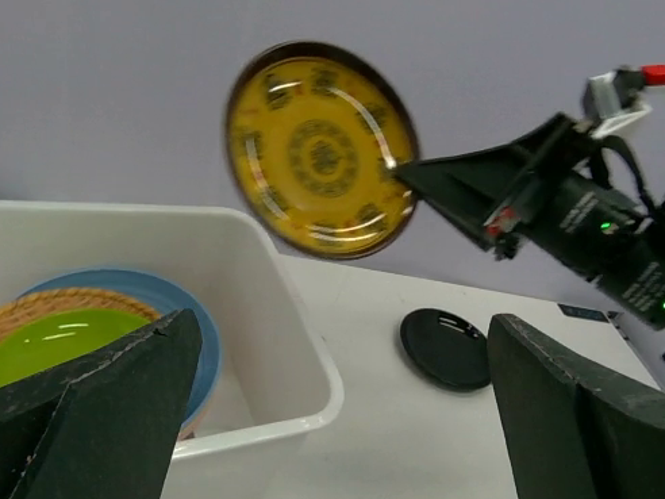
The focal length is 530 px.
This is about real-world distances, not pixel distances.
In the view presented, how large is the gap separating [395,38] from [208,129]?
0.258 meters

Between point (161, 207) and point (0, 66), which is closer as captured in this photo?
point (161, 207)

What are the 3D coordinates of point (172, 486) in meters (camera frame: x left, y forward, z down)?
(0.112, 0.372, 0.166)

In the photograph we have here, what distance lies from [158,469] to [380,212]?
0.883ft

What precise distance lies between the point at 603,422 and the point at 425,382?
63.4 centimetres

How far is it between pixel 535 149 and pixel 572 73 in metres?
0.436

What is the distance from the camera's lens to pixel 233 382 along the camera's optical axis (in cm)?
57.1

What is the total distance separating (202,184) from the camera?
73.6 centimetres

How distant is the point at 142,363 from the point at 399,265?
0.768 metres

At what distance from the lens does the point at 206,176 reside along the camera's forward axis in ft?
2.392

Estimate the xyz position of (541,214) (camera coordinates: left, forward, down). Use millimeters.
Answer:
(-132, 328, -22)

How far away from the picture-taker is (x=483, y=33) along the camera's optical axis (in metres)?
0.654

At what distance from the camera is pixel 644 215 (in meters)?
0.302

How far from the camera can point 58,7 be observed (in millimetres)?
583

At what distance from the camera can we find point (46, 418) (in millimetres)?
81

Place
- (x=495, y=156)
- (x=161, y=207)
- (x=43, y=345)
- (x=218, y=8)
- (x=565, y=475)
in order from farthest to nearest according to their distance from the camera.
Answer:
(x=218, y=8) → (x=161, y=207) → (x=43, y=345) → (x=495, y=156) → (x=565, y=475)

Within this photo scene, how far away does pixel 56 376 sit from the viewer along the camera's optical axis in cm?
9.7

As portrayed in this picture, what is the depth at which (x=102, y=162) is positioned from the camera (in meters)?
0.698

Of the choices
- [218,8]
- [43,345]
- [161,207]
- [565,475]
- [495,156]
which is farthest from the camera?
[218,8]

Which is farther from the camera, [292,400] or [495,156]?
[292,400]

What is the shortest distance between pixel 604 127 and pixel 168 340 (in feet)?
0.995

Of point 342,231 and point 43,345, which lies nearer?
point 342,231

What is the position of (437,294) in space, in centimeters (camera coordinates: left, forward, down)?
(-17.1, 85.9, 7.3)
